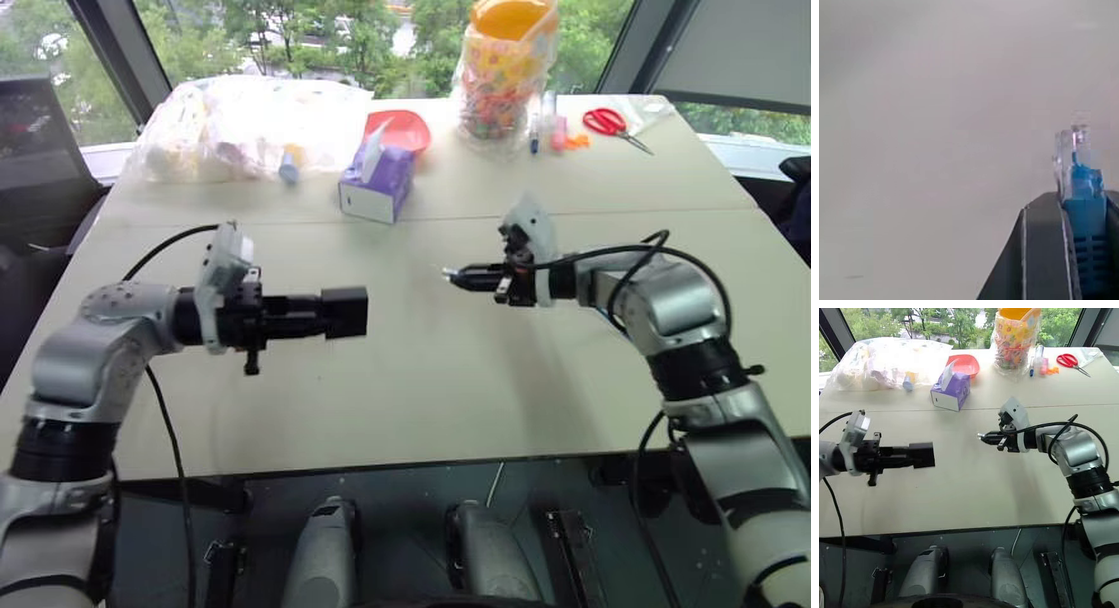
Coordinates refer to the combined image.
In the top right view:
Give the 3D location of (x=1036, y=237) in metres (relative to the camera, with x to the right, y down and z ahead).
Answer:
(0.010, 0.014, 0.074)

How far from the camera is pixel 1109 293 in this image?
0.070m

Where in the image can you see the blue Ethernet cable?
(1083, 217)

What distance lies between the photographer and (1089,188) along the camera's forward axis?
0.279 feet

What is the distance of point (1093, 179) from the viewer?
87 mm

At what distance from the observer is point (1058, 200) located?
8.8 cm

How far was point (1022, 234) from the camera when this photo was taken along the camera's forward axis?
7.7 cm

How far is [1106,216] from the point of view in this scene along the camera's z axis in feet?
0.260

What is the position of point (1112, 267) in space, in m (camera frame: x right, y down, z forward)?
(0.022, 0.018, 0.072)

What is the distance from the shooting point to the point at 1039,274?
64 mm

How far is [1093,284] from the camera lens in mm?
70
